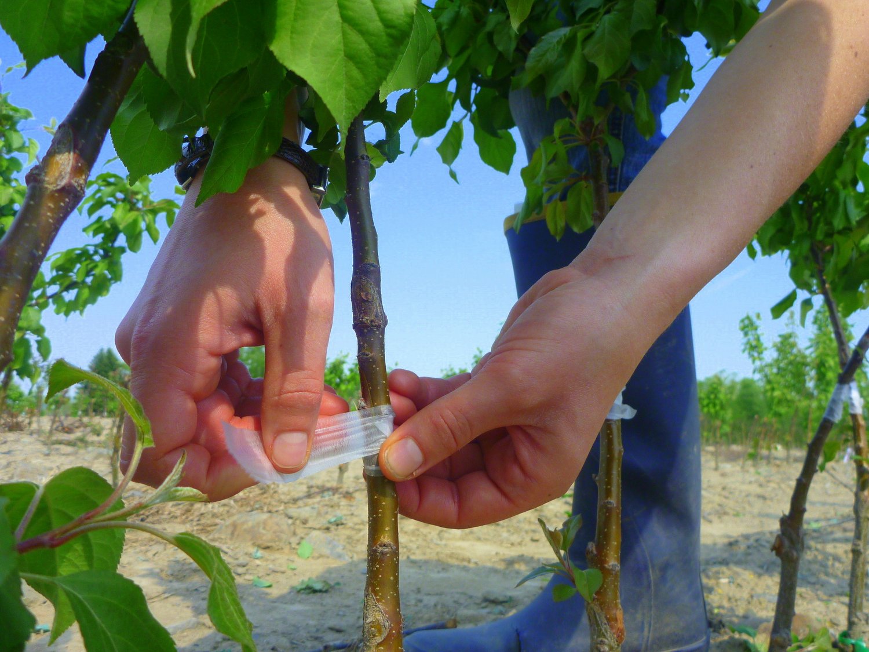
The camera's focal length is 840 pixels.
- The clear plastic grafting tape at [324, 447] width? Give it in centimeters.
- Close to 1.9 centimeters.
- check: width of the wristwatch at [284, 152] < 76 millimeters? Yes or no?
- Yes
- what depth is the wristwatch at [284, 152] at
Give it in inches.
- The depth is 13.7 inches.
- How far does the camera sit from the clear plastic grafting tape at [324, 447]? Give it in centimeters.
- 33.7 centimeters or so.
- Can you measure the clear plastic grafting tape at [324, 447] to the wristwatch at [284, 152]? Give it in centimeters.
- That's roughly 12.3 centimeters.
